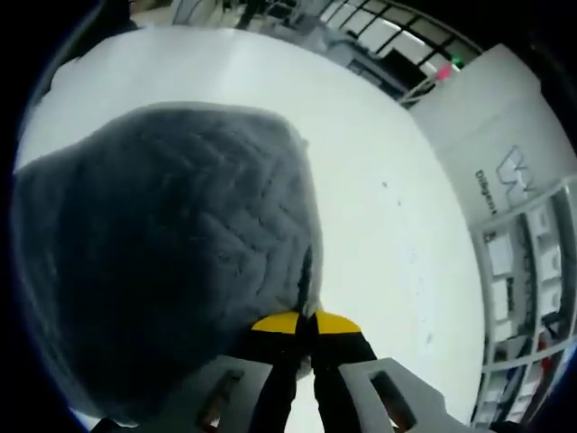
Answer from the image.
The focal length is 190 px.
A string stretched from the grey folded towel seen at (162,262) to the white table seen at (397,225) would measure 24 cm.
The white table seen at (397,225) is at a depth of 23 cm.
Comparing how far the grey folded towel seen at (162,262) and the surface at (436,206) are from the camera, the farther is the surface at (436,206).
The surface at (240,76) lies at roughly 19 cm from the camera.
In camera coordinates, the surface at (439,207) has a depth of 37 cm.
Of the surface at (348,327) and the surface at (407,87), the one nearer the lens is the surface at (348,327).
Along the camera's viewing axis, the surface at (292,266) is 12 cm out.
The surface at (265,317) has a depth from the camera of 10 cm.
